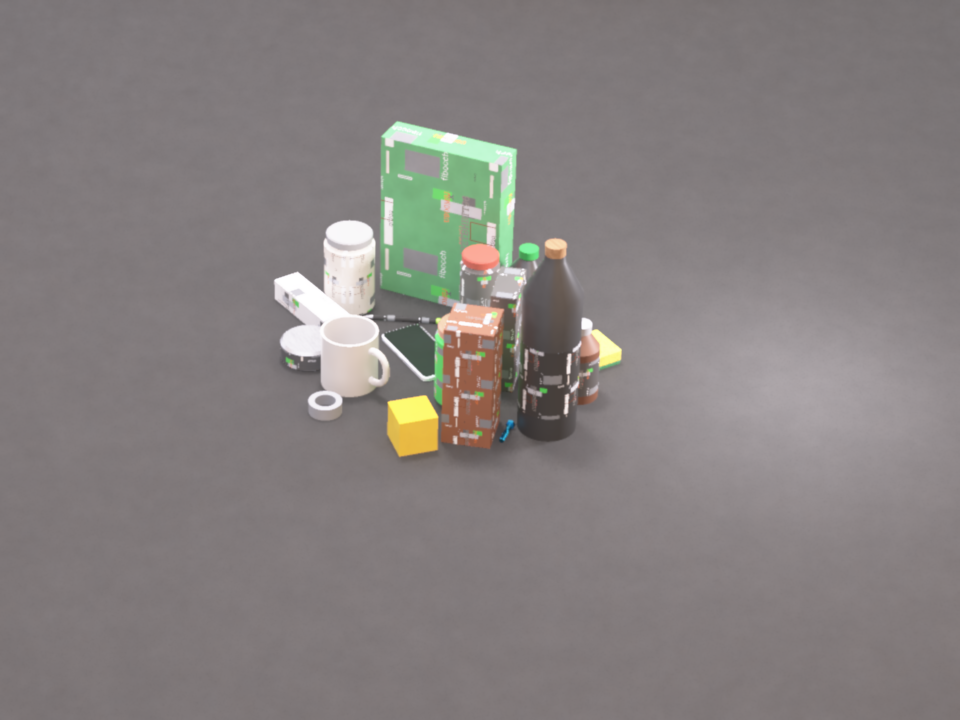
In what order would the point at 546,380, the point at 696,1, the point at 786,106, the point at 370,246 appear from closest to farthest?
the point at 546,380 → the point at 370,246 → the point at 786,106 → the point at 696,1

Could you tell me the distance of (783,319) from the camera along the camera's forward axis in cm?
381.5

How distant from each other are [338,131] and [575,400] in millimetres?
1007

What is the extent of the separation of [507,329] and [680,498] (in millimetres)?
376

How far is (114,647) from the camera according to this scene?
10.176 ft

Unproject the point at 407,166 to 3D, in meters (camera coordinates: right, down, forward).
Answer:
(-0.113, -0.300, 3.715)

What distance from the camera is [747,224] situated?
4.066 m

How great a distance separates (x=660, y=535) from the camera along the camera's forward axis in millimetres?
3334

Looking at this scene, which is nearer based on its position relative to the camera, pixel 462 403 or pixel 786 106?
pixel 462 403

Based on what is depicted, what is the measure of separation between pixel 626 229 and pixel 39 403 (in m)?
1.061

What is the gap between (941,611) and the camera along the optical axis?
321.1 cm

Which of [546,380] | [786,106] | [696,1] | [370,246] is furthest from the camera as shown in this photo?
[696,1]

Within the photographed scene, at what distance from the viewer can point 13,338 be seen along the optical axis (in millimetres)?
3706

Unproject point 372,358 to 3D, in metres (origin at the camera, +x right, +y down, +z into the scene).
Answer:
(-0.161, -0.002, 3.582)

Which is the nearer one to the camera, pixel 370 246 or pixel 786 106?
pixel 370 246

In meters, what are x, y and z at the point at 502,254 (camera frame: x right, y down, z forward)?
(0.035, -0.165, 3.745)

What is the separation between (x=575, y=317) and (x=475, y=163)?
37.3cm

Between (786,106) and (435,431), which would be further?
(786,106)

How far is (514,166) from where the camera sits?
3.695 metres

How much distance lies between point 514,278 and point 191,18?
1376mm

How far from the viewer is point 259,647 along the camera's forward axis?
10.203 feet

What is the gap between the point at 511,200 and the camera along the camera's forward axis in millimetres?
3722

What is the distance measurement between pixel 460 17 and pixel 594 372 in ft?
4.433
